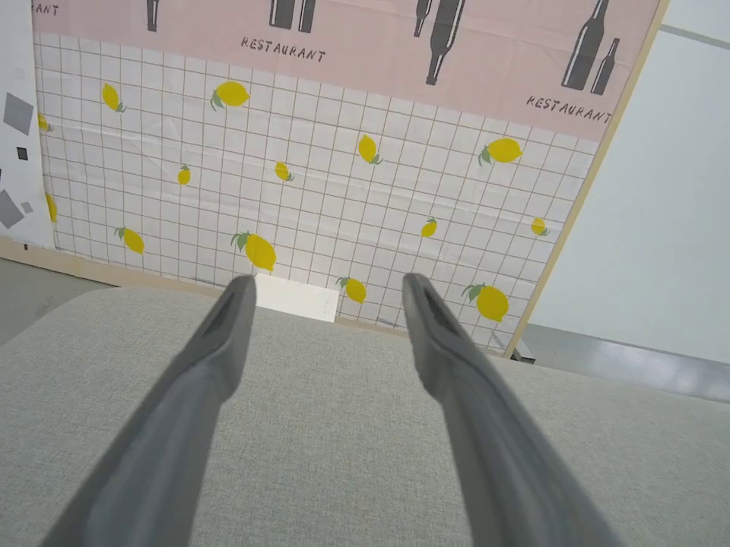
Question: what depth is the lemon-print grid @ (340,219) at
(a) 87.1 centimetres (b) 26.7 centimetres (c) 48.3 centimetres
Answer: (a) 87.1 centimetres

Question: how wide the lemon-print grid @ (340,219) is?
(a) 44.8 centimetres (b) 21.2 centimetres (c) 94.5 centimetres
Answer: (a) 44.8 centimetres

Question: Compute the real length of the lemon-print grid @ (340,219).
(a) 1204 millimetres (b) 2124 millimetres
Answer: (a) 1204 millimetres

